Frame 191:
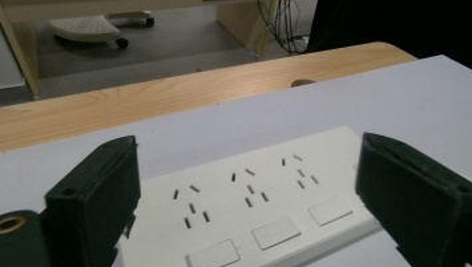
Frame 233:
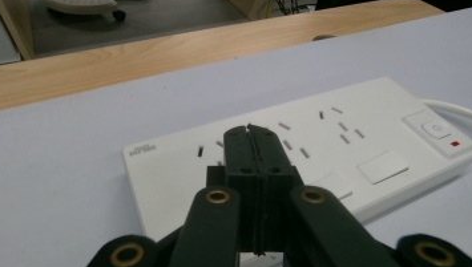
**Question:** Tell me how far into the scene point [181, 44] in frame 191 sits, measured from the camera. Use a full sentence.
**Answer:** Point [181, 44] in frame 191 sits 1.73 metres from the camera.

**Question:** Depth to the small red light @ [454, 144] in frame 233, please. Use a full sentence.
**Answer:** From where the picture was taken, the small red light @ [454, 144] in frame 233 is about 0.19 metres away.

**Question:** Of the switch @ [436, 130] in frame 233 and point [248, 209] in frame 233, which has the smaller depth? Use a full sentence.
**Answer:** Between the switch @ [436, 130] in frame 233 and point [248, 209] in frame 233, the lens is nearest to point [248, 209] in frame 233.

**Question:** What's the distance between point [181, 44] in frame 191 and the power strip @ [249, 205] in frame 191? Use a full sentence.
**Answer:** Measured point to point, point [181, 44] in frame 191 and the power strip @ [249, 205] in frame 191 are 1.68 metres apart.

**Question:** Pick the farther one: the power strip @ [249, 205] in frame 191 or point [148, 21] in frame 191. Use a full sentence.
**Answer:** Comparing how far the power strip @ [249, 205] in frame 191 and point [148, 21] in frame 191 are from the camera, the farther is point [148, 21] in frame 191.

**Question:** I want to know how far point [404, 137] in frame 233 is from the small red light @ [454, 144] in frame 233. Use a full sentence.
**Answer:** Between point [404, 137] in frame 233 and the small red light @ [454, 144] in frame 233, the distance is 0.03 metres.

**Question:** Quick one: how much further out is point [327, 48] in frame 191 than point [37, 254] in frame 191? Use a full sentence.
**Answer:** Measured from the camera, point [327, 48] in frame 191 sits behind point [37, 254] in frame 191 by 1.34 metres.

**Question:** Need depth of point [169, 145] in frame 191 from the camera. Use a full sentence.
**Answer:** Point [169, 145] in frame 191 lies at roughly 0.26 metres from the camera.

